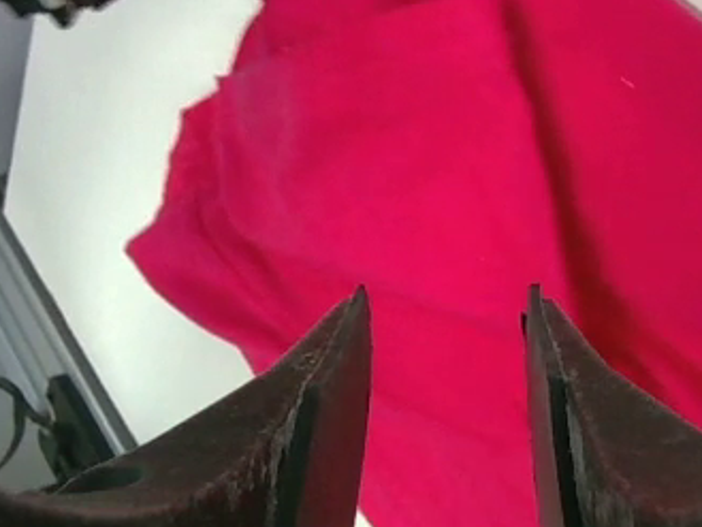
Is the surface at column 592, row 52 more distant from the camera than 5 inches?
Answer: yes
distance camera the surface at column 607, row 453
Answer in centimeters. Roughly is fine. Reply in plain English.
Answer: Along the camera's viewing axis, the surface at column 607, row 453 is 8 centimeters out.
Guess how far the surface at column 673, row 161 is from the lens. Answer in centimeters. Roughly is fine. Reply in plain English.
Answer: The z-distance from the camera to the surface at column 673, row 161 is 21 centimeters.
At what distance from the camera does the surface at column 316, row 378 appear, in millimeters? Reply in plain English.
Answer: In camera coordinates, the surface at column 316, row 378 has a depth of 107 millimeters.
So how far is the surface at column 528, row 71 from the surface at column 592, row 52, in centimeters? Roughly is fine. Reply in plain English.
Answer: The surface at column 592, row 52 lies at a distance from the surface at column 528, row 71 of about 2 centimeters.
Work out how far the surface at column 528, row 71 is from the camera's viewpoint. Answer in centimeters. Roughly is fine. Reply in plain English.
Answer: The surface at column 528, row 71 lies at roughly 24 centimeters from the camera.
